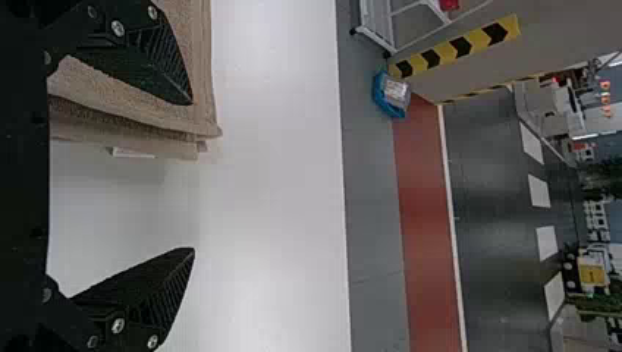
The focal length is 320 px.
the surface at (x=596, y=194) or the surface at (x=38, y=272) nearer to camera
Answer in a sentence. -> The surface at (x=38, y=272) is nearer the lens.
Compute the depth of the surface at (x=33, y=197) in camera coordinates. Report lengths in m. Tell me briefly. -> Close to 0.10 m.
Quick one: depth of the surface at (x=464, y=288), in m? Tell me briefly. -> Depth: 2.73 m.
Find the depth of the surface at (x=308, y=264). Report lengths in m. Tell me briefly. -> 0.34 m, roughly.
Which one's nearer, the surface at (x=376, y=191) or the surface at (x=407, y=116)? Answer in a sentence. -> It's the surface at (x=376, y=191).
